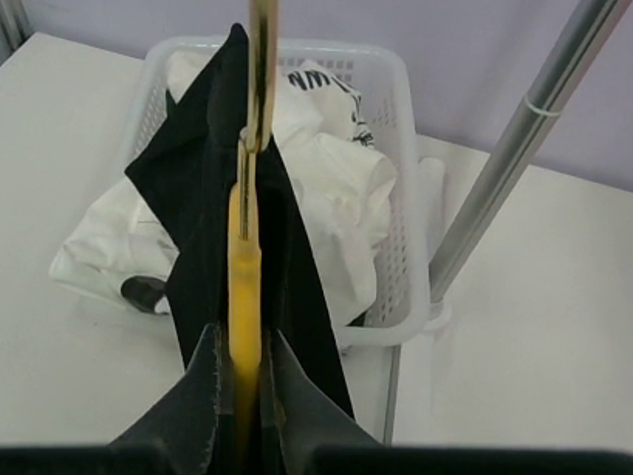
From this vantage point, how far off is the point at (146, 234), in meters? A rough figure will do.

Its depth is about 0.46m.

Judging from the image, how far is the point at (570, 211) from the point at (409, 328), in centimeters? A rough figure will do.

I get 31cm.

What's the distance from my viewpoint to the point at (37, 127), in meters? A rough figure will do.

The point at (37, 127) sits about 0.69m away.

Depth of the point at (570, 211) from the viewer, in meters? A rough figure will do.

The camera is 0.67m from the point at (570, 211).

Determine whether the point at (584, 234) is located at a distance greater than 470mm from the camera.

yes

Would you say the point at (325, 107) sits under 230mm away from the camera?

no

